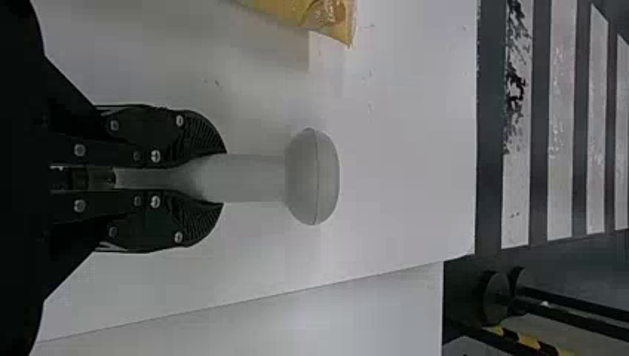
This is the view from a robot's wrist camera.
**Question:** Give the depth of pixel 502,267 relative to the camera. (Unit: m) Leave out the unit.
**Answer:** 2.06

**Question:** How far off is pixel 460,132 from whoever took this picture (m)? Leave out the unit.
**Answer:** 0.44

**Question:** Looking at this photo, what's the depth of pixel 494,249 (m)? Leave out the unit.
**Answer:** 2.00

**Question:** What margin of depth does pixel 592,226 have over pixel 482,77 (m)? Leave out the unit.
**Answer:** 1.18

**Question:** Can you tell how far pixel 294,55 is from the camera (m)? Leave out the unit.
**Answer:** 0.29

**Question:** Please verify whether the lens is less than 1 m from pixel 530,189.
**Answer:** No

**Question:** I need the actual distance from pixel 592,226 to pixel 460,132, not the on-screen one. (Unit: m) Leave out the unit.
**Answer:** 3.66

